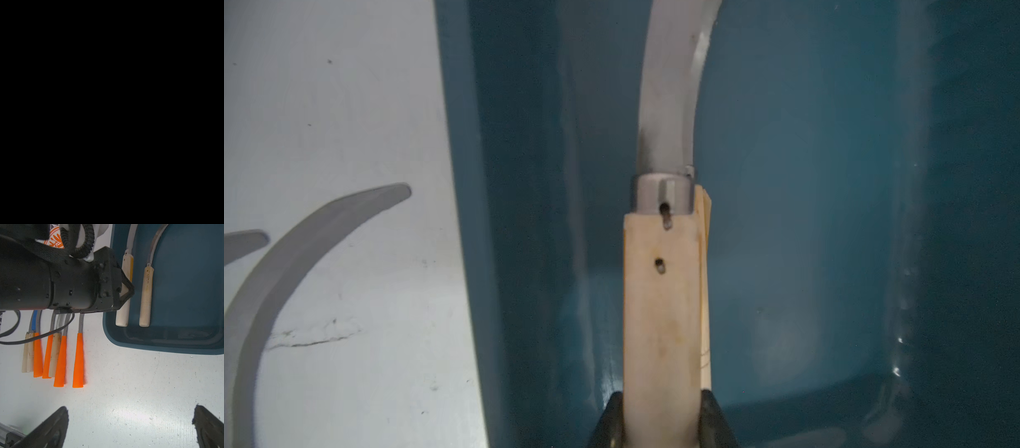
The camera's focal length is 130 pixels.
What's the sideways correction so the jaws line up with the tray near (178, 348)? Give it in m. Count left as positive.
-0.088
Is the tray near (178, 348) still farther away than 0.08 metres along the line the tool tip is pointing?
yes
